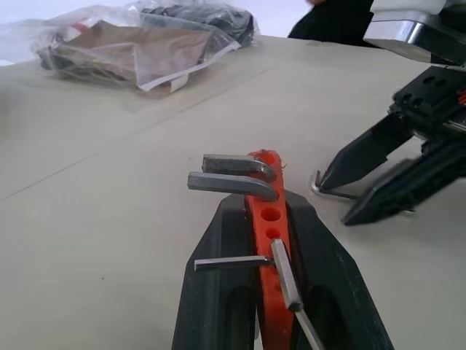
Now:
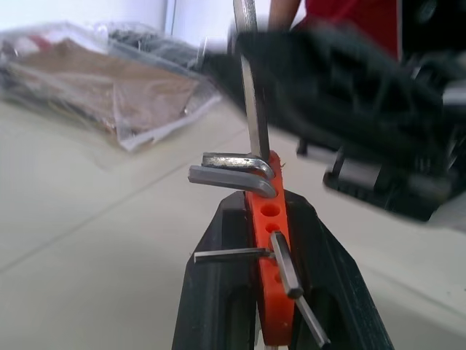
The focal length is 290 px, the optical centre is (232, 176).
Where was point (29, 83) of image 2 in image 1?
[73, 58]
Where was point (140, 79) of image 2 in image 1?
[161, 40]
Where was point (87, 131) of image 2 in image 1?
[121, 90]
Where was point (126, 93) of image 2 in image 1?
[148, 53]
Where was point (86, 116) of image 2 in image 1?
[117, 76]
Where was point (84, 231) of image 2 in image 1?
[112, 150]
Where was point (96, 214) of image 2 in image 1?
[122, 140]
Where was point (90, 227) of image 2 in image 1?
[117, 147]
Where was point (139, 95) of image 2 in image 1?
[159, 53]
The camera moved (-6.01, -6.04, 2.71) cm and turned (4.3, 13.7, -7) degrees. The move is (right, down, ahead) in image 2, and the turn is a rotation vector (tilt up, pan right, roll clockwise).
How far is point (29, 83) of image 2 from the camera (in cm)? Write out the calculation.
Match in image 1: (73, 58)
Lens distortion: small
Corrected for the turn = (73, 58) rotated by (-4.3, -13.7, 7) degrees = (-7, 39)
Disparity in y = 39 − 83 = -44 px
Pixels from centre = 39 − 176 = -137 px
Depth = (focal length × move down − pixels from centre × move ahead) ÷ disparity = (290 × (-6.04) − (-137) × 2.71) ÷ (-44) = (-1751.6 − (-371.27)) ÷ (-44) = -1380.33 ÷ (-44) = 31.4 cm
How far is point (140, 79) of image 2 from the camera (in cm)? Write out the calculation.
Match in image 1: (161, 40)
Lens distortion: small
Corrected for the turn = (161, 40) rotated by (-4.3, -13.7, 7) degrees = (103, 43)
Disparity in x = 103 − 140 = -37 px
Pixels from centre = 103 − 232 = -129 px
Depth = (focal length × move right − pixels from centre × move ahead) ÷ disparity = (290 × (-6.01) − (-129) × 2.71) ÷ (-37) = (-1742.9 − (-349.59)) ÷ (-37) = -1393.31 ÷ (-37) = 37.7 cm
